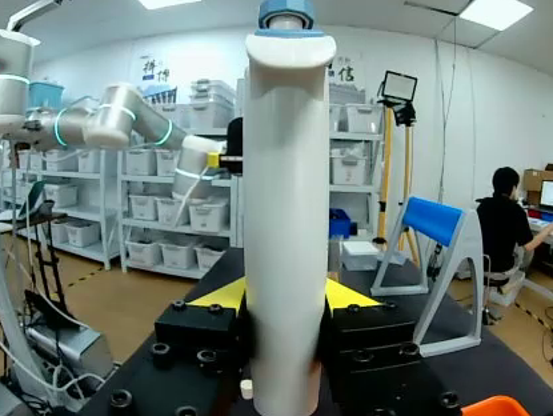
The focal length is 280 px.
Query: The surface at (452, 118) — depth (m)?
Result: 2.49 meters.
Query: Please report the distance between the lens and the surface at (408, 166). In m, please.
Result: 2.20 meters.
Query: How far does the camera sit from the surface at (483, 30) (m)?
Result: 1.90 meters.
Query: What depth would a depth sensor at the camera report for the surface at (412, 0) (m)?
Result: 1.77 meters.
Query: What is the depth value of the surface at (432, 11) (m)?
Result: 1.86 meters.
